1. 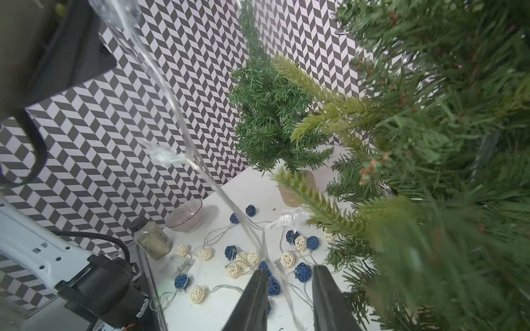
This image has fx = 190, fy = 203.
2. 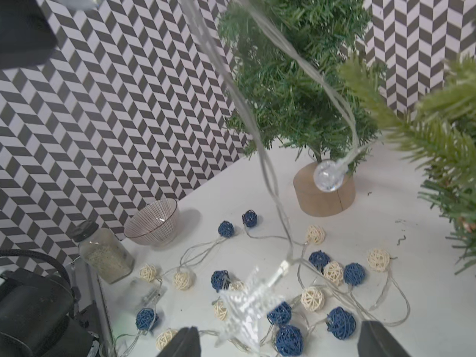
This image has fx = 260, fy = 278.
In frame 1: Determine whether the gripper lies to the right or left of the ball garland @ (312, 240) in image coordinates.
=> left
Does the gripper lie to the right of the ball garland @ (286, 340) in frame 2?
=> no
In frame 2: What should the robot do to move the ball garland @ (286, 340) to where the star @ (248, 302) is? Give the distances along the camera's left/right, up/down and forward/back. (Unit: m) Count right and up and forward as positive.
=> [-0.043, +0.012, +0.065]
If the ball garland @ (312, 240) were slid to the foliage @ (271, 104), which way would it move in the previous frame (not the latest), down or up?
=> up
